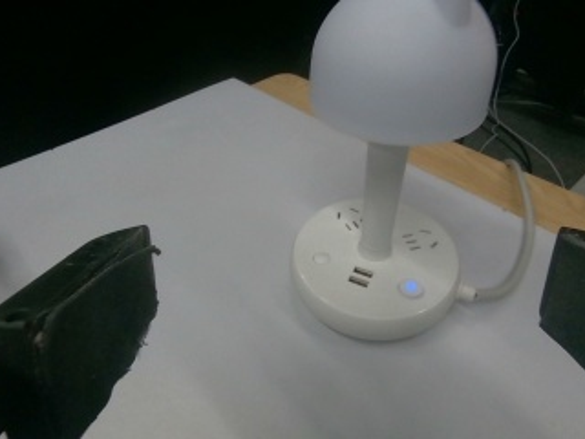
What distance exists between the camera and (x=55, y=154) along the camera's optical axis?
0.436m

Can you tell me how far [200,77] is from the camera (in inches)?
23.98

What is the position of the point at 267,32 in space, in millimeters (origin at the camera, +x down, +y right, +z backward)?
(-313, -41, -663)

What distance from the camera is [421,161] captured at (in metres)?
0.436

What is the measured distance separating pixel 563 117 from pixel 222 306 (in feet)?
6.005

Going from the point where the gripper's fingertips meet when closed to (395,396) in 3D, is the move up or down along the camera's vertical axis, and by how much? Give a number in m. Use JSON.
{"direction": "down", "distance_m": 0.098}

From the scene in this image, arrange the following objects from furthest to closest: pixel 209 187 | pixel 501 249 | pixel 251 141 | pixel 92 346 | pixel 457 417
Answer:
1. pixel 251 141
2. pixel 209 187
3. pixel 501 249
4. pixel 457 417
5. pixel 92 346

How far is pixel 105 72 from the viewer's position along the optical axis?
1.683 ft

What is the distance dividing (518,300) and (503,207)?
0.131 meters

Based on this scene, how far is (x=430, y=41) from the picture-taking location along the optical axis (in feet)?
0.508

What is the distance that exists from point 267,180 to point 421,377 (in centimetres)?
22.6

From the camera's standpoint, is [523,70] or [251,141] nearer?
[251,141]

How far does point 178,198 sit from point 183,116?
0.159 metres

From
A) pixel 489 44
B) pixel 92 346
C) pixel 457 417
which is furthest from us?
pixel 457 417

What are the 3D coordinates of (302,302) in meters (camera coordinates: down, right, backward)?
(0.059, 0.007, -0.284)

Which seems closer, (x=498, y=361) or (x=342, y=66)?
(x=342, y=66)

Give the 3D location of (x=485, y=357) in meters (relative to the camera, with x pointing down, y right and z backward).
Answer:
(0.087, 0.122, -0.246)

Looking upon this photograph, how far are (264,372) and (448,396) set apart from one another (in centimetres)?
11.1

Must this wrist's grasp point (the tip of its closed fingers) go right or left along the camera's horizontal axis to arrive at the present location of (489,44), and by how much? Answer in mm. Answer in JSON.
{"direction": "right", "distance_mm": 71}

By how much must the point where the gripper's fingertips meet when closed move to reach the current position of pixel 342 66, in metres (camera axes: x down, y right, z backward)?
(-0.072, 0.009, -0.057)

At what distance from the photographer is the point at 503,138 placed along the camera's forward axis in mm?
1569

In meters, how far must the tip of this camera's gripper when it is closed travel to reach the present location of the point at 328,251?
0.167

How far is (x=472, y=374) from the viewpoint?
0.783 feet

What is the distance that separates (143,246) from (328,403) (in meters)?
0.189

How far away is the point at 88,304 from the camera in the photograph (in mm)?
65

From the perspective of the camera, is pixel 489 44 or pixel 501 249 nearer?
pixel 489 44

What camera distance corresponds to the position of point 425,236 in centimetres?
28.4
